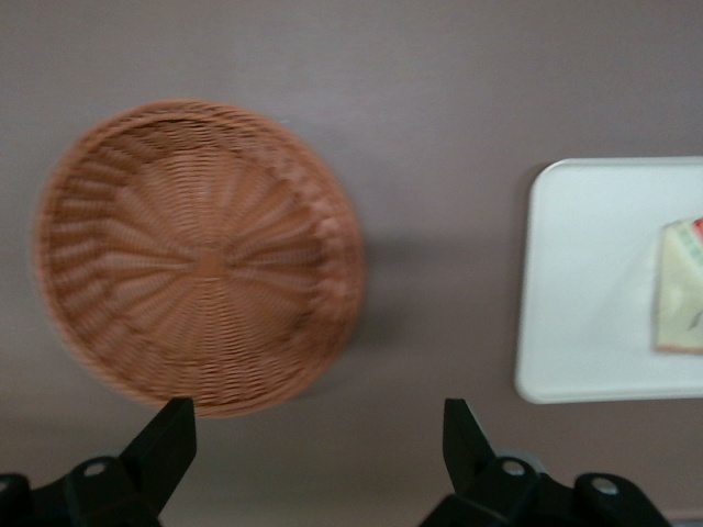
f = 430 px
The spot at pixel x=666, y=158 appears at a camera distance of 43 cm.
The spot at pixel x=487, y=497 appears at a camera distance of 9 cm.
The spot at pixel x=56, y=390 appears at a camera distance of 46 cm.
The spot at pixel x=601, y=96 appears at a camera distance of 41 cm.
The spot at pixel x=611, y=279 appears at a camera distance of 45 cm.
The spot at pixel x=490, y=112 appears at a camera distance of 41 cm.
